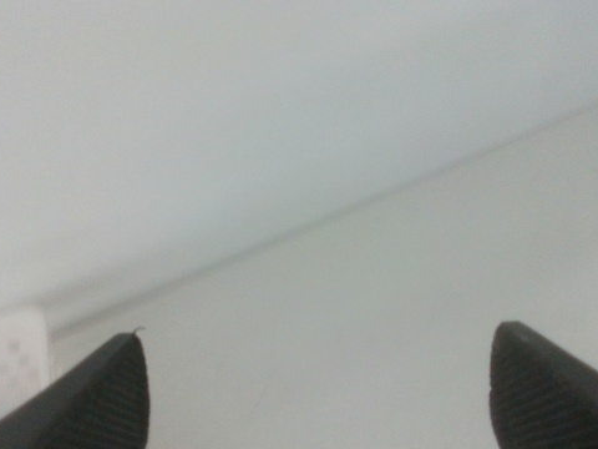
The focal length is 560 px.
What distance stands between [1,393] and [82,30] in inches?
11.29

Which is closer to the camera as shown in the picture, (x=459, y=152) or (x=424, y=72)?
(x=424, y=72)

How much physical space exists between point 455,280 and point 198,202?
26.5 centimetres

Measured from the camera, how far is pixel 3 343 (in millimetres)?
420

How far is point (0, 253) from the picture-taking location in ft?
1.650

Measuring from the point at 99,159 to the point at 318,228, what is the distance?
0.839 ft

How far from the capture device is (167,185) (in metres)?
0.526

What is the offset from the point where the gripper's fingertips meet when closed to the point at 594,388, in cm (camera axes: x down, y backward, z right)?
(-0.4, 3.2, 4.0)

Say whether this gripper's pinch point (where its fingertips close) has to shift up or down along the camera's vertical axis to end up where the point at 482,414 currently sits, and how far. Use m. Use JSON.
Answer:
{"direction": "down", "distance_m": 0.126}

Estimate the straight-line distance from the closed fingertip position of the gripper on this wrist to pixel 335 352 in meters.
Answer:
0.414

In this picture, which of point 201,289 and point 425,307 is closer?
point 425,307

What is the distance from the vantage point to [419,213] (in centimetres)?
63.1

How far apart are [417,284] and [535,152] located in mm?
245

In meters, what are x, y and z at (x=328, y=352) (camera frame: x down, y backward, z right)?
(0.119, -0.523, 0.027)

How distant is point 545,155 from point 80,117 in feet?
1.678

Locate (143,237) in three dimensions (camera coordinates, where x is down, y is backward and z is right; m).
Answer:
(0.013, -0.554, -0.152)

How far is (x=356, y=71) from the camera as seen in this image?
52.6cm

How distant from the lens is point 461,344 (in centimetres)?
50.7

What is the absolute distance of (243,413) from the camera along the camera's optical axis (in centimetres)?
49.3

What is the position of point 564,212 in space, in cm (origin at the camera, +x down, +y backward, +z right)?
(-1.3, -60.1, 28.4)

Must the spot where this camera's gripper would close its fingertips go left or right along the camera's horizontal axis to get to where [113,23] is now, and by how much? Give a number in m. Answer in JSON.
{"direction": "left", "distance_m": 0.140}

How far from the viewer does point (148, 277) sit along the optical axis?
0.590 meters

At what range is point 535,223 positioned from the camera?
0.596 metres

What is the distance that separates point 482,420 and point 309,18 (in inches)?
14.18

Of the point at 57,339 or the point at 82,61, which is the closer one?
the point at 82,61

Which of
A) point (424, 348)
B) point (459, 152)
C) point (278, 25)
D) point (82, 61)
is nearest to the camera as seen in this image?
point (82, 61)

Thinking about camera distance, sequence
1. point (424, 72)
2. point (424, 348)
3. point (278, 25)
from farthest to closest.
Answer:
point (424, 72) > point (424, 348) > point (278, 25)
